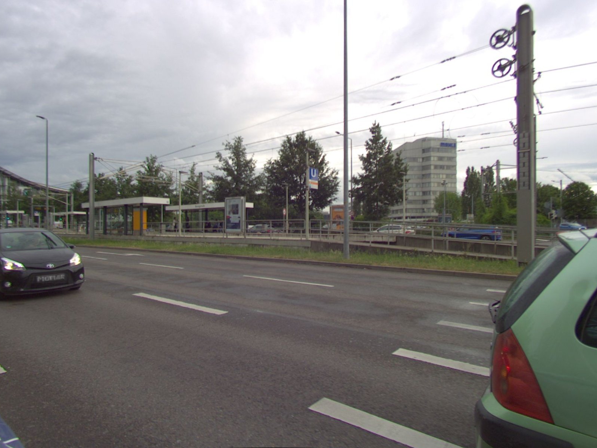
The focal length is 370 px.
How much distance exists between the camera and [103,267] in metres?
13.9

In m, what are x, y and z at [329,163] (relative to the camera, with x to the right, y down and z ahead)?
(3.88, -7.46, 47.59)

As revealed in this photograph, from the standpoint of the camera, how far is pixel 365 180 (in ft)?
132

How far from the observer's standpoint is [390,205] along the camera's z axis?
40.6m

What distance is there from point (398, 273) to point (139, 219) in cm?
2104

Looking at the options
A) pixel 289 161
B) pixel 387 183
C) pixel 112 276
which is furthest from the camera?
pixel 289 161

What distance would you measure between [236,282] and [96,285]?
3.65m

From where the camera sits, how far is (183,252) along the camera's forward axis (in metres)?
18.6

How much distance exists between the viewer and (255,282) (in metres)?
9.70

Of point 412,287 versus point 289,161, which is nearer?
point 412,287

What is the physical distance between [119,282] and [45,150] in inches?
1229

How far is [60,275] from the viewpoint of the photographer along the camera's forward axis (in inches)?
313

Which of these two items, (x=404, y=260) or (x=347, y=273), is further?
(x=404, y=260)

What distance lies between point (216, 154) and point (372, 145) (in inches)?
939

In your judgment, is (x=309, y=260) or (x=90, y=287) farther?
(x=309, y=260)

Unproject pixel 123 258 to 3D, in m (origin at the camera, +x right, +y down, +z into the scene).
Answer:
(-8.45, 1.62, 17.48)

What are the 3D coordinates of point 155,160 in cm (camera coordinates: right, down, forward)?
(-2711, -1177, 6927)

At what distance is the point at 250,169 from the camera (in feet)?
176

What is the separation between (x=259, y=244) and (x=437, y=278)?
1006 centimetres

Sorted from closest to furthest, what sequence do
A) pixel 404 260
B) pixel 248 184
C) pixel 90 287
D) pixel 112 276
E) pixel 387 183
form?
pixel 90 287 < pixel 112 276 < pixel 404 260 < pixel 387 183 < pixel 248 184

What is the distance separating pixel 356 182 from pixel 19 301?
117ft

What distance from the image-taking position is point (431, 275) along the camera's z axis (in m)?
10.6

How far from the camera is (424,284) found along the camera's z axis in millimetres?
9123
